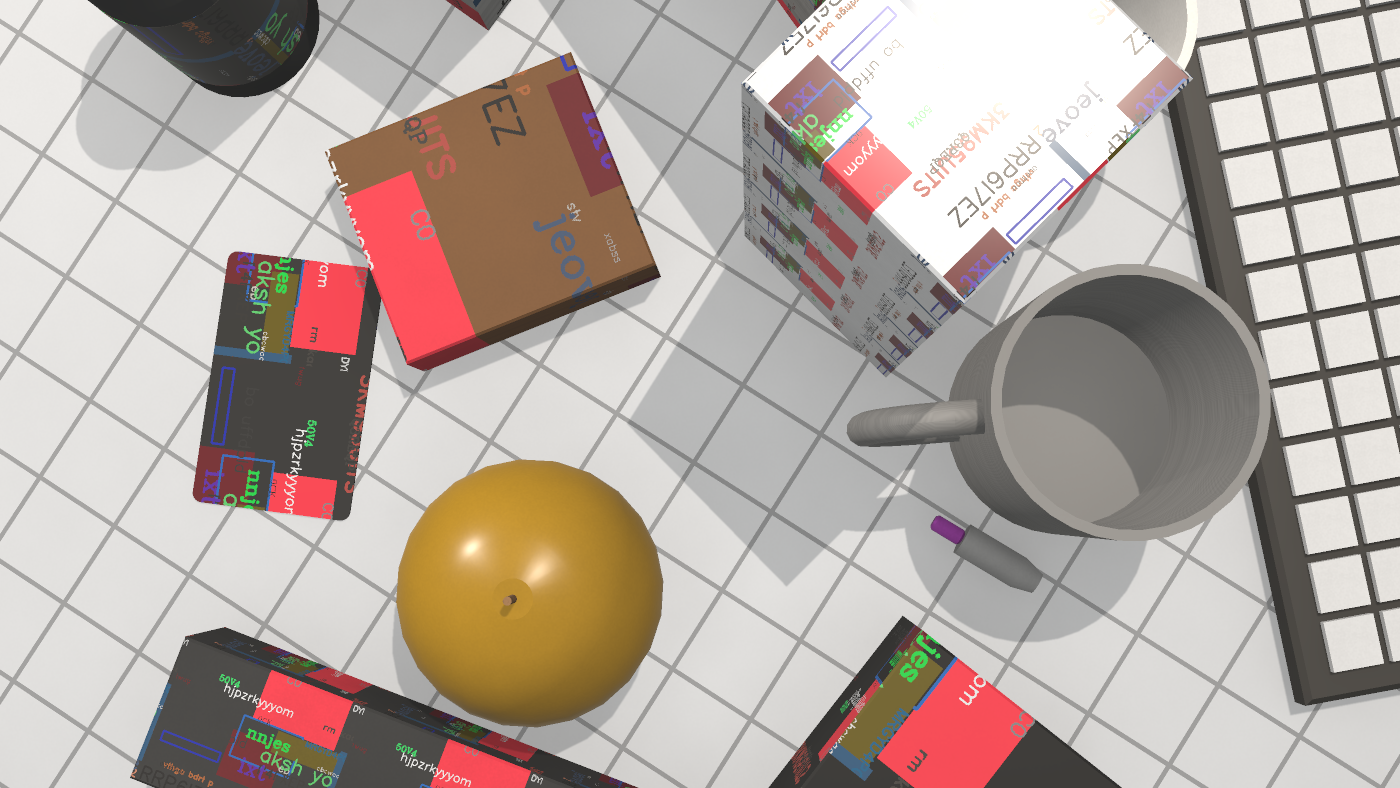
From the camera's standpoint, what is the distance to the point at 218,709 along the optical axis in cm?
49.1

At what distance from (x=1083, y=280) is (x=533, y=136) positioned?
184 mm

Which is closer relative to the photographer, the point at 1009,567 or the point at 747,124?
the point at 747,124

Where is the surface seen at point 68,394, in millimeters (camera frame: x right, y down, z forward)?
(-215, 0, 539)

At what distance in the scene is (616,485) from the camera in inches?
20.91

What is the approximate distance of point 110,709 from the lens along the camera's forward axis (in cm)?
53.1

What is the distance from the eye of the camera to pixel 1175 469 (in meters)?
0.499

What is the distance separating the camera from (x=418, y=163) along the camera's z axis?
0.511 m

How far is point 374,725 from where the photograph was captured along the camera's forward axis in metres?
0.489

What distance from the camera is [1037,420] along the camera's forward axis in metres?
0.524

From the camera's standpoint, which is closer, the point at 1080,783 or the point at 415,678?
the point at 1080,783

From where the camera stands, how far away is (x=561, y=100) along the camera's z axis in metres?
0.511

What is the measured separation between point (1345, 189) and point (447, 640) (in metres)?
0.320

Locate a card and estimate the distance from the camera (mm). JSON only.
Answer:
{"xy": [288, 386], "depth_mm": 536}

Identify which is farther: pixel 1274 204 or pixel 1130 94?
pixel 1274 204

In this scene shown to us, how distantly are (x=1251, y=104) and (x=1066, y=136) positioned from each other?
210 millimetres

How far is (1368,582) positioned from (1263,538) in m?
0.034

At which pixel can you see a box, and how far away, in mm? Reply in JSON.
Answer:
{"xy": [492, 214], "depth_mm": 509}

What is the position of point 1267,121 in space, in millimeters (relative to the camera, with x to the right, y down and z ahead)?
(186, -89, 518)
